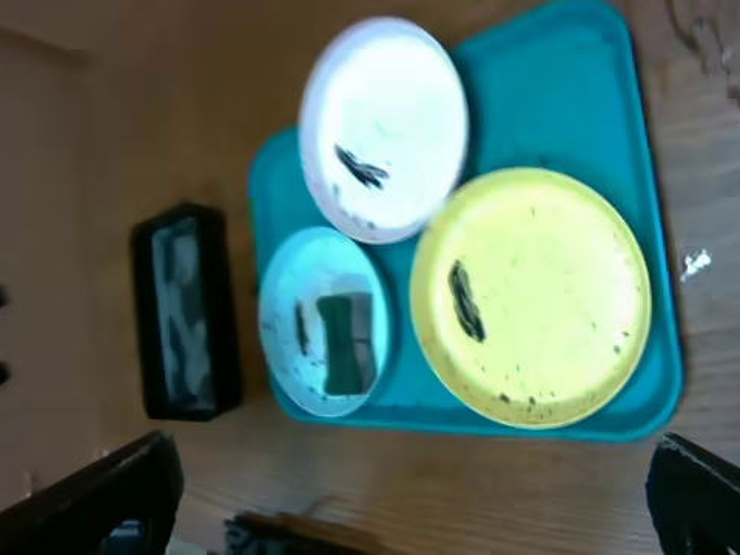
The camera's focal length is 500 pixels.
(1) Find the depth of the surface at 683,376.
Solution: ~29.7 centimeters.
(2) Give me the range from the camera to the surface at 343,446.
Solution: ~51.0 centimeters.
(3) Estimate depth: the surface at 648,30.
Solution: ~30.8 centimeters.
